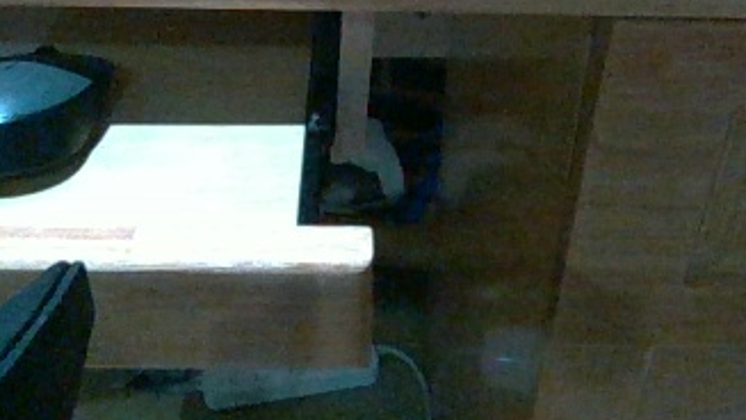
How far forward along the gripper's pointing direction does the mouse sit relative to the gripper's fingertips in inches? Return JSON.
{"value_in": 8.2}

